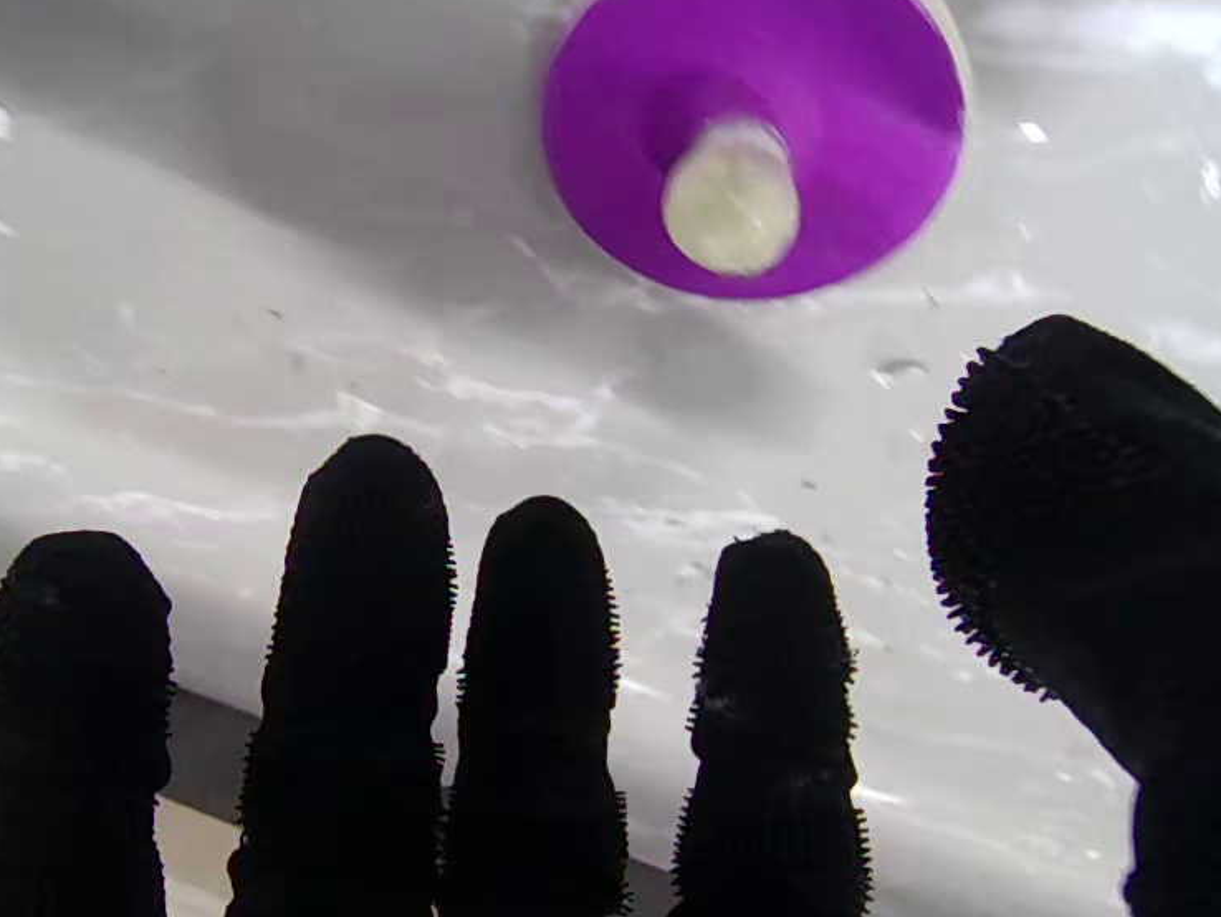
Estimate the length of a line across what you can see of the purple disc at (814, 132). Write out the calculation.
True span ≈ 4.1 cm
Edge pixels: (543, 132), (962, 132)
Apparent span = 962 - 543 = 419 px
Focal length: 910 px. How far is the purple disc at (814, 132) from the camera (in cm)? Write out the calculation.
Distance = focal length × true span / apparent span = 910 × 4.1 / 419 = 8.9 cm
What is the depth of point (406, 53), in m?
0.10
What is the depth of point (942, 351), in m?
0.11
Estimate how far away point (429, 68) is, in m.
0.10
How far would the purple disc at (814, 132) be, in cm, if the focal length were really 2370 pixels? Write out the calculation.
Distance = focal length × true span / apparent span = 2370 × 4.1 / 419 = 23.2 cm
